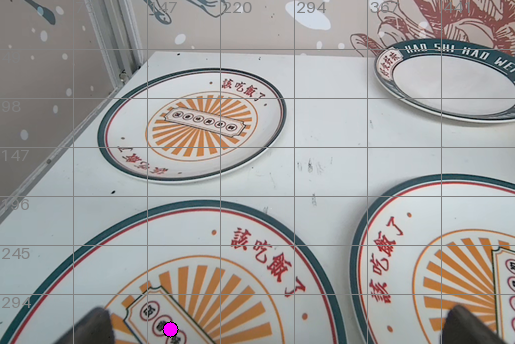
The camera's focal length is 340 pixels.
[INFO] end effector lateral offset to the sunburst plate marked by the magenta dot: Left 6 cm.
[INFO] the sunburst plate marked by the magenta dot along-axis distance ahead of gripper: 6 cm.
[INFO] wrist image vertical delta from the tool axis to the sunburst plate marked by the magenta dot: Down 9 cm.
